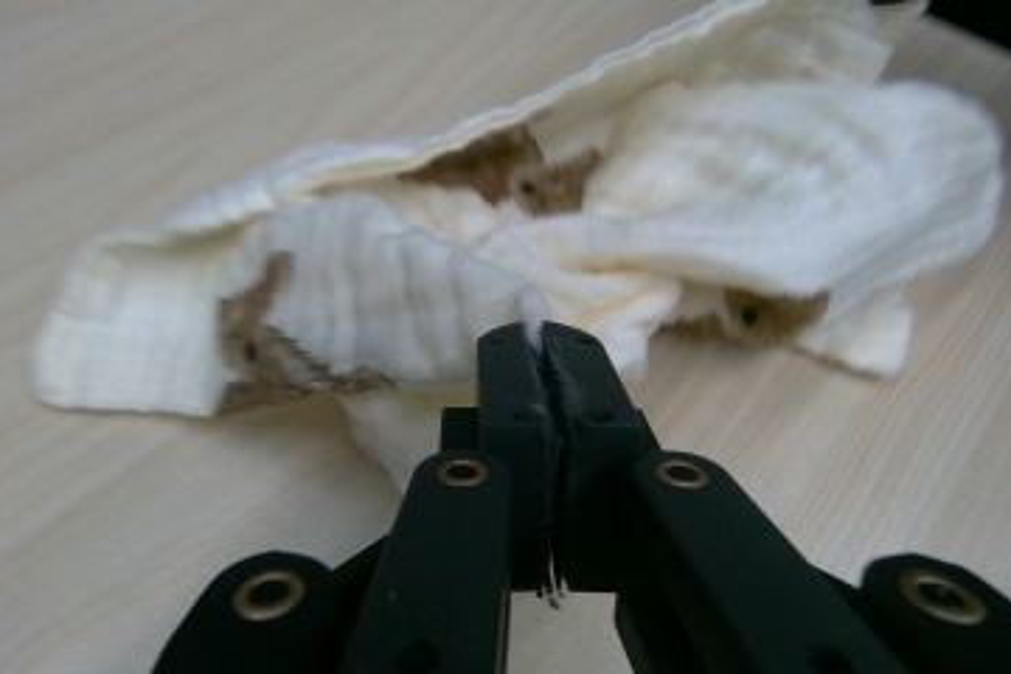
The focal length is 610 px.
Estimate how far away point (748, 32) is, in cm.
17.9
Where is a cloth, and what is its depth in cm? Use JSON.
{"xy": [723, 192], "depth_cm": 16.7}
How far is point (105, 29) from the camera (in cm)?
24.5
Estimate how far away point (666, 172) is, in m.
0.18
